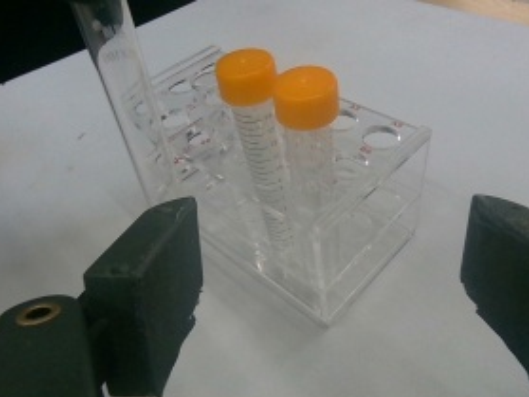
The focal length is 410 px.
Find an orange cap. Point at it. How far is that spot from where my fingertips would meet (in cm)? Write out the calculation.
Where the fingertips would meet: pixel (335, 251), depth ≈ 11.2 cm
Orange cap: pixel (304, 92), depth ≈ 12.5 cm
Forward = object depth - fingertip depth = 12.5 - 11.2 = 1.3 cm
Right of the fingertips ≈ -0.8 cm
Down from the fingertips ≈ -4.8 cm
Total distance = √(forward² + right² + down²) = √(1.3² + (-0.8)² + (-4.8)²) = 5.0 cm
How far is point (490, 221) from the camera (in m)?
0.084
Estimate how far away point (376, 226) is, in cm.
20.8
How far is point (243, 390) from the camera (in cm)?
19.0
